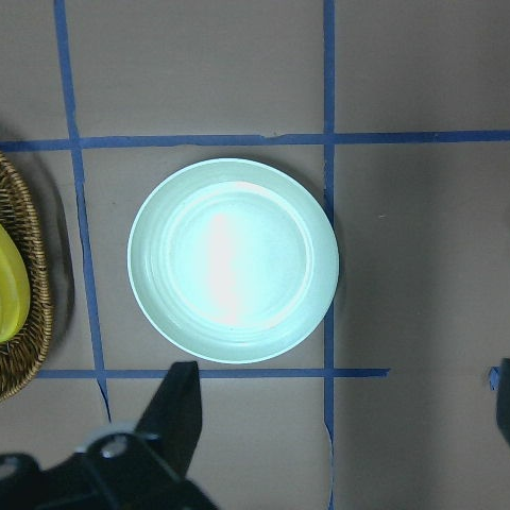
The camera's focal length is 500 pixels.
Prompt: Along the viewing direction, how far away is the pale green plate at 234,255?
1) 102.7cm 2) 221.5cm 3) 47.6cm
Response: 3

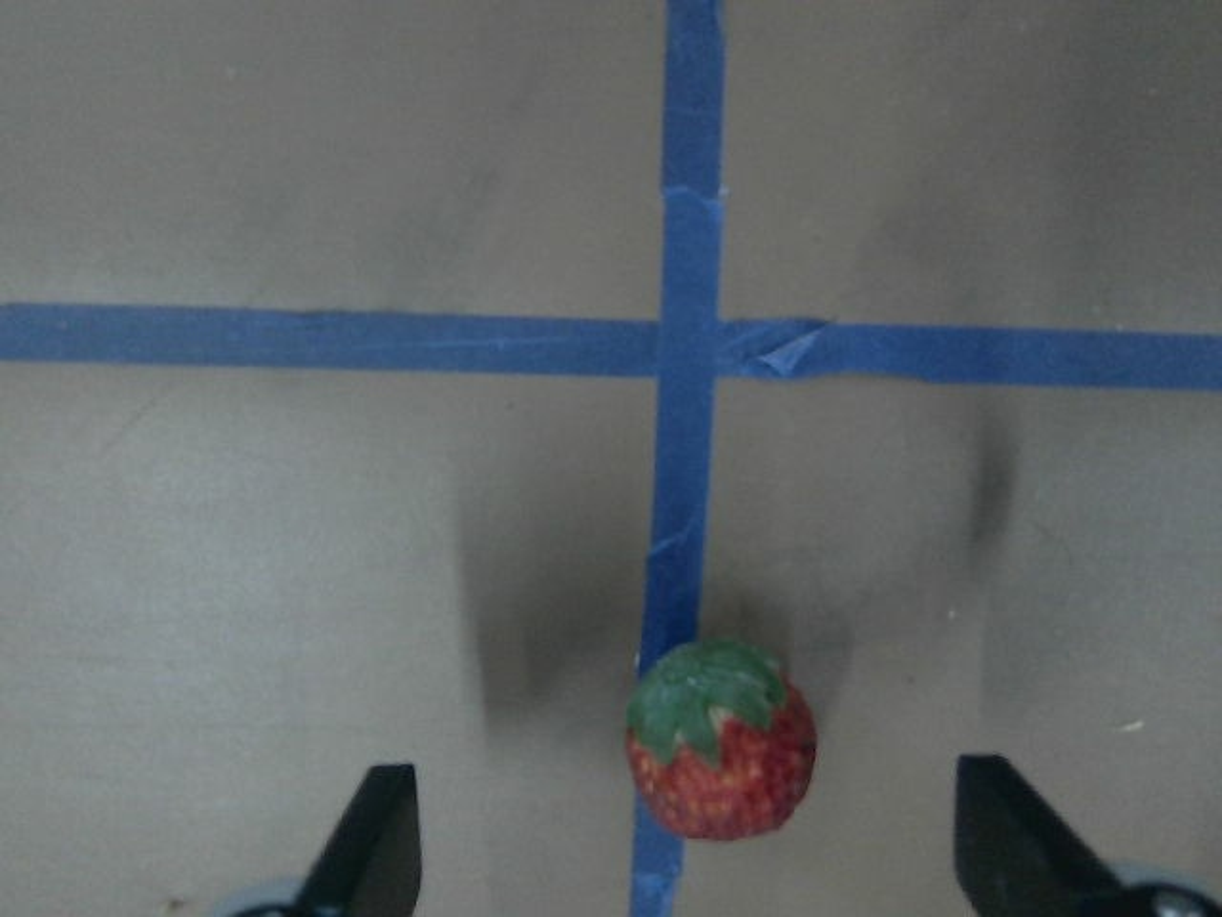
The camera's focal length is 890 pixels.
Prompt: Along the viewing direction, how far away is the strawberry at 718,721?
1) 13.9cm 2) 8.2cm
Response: 1

